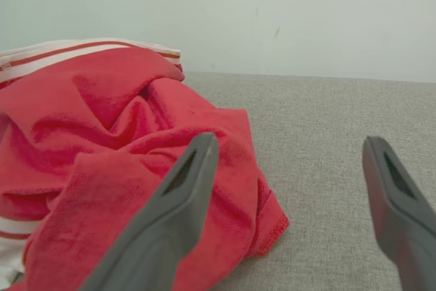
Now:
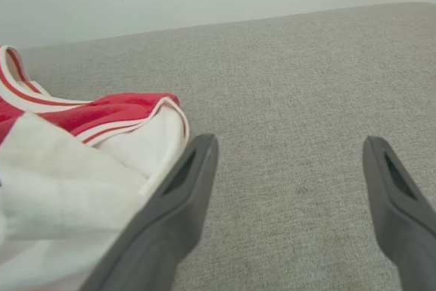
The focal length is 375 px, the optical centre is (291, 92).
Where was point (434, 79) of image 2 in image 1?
out of view
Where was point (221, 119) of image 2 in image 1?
hidden
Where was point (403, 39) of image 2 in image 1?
out of view
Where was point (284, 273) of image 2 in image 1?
out of view
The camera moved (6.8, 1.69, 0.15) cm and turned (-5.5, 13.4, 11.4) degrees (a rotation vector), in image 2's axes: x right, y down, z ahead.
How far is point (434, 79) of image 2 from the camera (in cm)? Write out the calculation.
Match in image 1: out of view, so can't triangulate
Estimated depth ~ 29.7 cm
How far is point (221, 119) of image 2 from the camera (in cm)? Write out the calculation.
Match in image 1: hidden, so can't triangulate
Estimated depth ~ 25.5 cm
